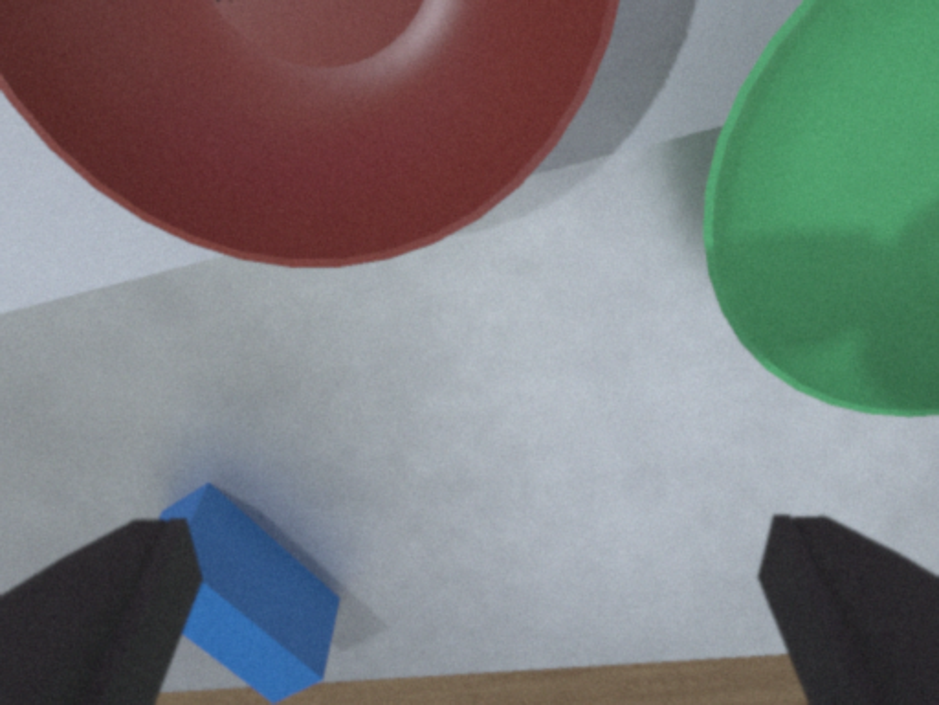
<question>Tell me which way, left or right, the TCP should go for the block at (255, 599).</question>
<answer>Left.</answer>
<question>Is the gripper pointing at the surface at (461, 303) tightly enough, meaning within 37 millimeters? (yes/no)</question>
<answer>No.</answer>
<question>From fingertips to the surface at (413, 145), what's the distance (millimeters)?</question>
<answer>188 millimeters.</answer>
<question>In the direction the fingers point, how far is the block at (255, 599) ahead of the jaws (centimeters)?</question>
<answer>17.2 centimeters.</answer>
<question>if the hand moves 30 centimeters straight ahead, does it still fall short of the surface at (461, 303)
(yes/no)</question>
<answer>No.</answer>
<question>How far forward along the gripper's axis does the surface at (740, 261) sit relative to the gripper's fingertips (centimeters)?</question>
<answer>18.2 centimeters.</answer>
